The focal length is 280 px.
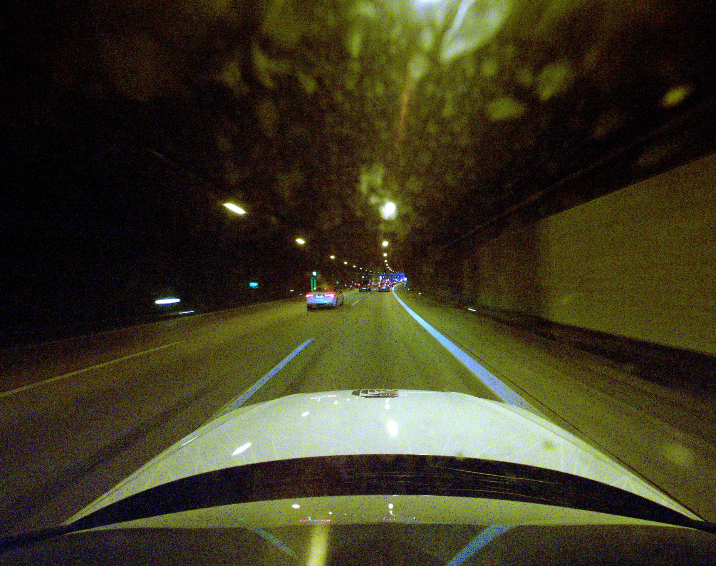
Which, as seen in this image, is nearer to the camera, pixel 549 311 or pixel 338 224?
pixel 549 311

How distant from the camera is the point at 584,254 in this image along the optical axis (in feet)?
23.3

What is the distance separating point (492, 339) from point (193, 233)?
17020 mm

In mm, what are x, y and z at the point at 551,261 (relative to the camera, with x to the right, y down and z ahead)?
(5955, -657, 8465)

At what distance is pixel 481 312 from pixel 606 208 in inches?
281

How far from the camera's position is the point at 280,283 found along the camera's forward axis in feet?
102

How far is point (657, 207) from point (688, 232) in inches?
30.0

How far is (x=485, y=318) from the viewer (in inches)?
458

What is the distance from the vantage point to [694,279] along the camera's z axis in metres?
4.59

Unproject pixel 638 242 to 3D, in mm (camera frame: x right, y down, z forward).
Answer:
(5780, -834, 5593)

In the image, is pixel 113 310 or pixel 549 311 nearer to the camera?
pixel 549 311

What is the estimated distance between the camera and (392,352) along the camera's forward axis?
6.25 m

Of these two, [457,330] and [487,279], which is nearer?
[457,330]

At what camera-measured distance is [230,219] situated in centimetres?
1777

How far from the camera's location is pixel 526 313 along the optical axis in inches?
399

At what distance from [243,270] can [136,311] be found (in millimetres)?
10305

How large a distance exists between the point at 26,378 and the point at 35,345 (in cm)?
403

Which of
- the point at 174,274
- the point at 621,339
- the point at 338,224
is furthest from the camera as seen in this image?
the point at 338,224

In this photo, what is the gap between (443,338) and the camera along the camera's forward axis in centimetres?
766

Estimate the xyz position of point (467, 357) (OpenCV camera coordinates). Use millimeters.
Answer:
(2227, 1491, 5702)

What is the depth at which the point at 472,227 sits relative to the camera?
50.8 ft

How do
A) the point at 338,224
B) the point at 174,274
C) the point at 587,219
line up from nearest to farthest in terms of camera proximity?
1. the point at 587,219
2. the point at 174,274
3. the point at 338,224

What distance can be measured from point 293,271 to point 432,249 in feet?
56.8
